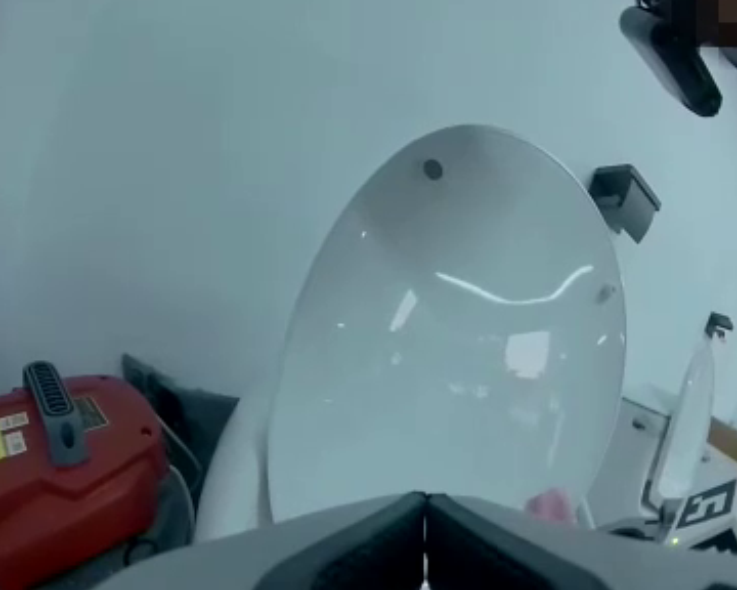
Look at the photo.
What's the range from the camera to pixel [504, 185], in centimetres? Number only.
24.0
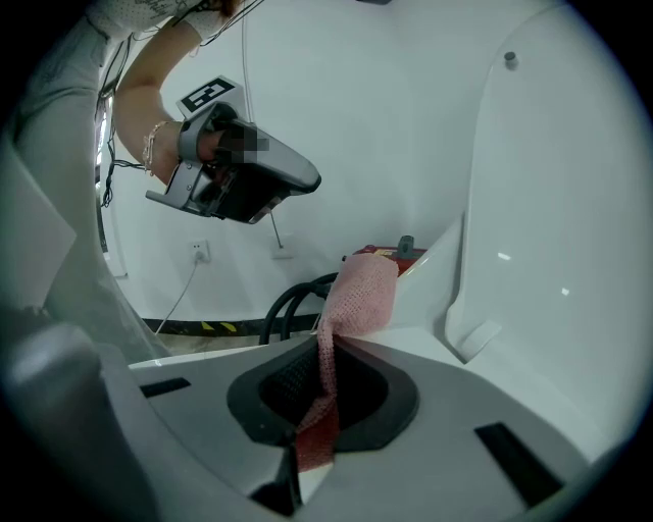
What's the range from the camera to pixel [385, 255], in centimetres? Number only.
37.7
